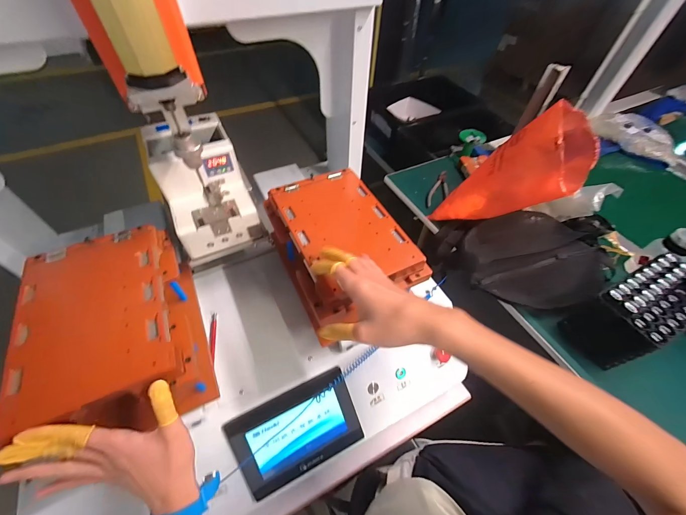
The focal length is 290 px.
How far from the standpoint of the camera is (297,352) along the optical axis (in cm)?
51.7

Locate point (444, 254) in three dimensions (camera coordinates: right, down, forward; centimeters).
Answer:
(22.8, -0.8, 66.0)

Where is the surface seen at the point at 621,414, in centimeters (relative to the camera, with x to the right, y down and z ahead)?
(24.5, 13.8, 25.8)

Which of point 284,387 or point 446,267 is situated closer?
point 284,387

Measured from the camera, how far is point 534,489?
503mm

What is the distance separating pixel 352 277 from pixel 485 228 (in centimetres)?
41.9

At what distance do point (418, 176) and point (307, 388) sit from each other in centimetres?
58.2

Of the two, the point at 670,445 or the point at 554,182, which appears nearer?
the point at 670,445

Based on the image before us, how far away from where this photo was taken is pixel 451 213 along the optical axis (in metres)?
0.669

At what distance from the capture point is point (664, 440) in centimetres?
25.1

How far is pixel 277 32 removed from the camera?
19.96 inches

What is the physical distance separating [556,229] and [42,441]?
0.857 meters

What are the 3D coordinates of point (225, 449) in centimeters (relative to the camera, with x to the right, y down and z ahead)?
(-17.9, 29.4, 44.9)

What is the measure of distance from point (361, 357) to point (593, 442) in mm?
315

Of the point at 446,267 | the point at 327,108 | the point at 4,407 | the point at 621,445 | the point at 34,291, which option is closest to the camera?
the point at 621,445

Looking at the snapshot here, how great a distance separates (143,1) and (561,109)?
24.38 inches

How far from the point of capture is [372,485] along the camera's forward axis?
629 millimetres

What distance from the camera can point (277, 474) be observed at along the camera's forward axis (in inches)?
18.81

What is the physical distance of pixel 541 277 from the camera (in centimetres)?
59.7

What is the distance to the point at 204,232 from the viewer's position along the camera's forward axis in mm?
482

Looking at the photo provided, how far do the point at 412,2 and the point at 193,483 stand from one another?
6.509 ft

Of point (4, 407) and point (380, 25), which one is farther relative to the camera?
point (380, 25)

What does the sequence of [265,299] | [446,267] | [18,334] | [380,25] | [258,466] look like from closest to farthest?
[18,334], [258,466], [265,299], [446,267], [380,25]
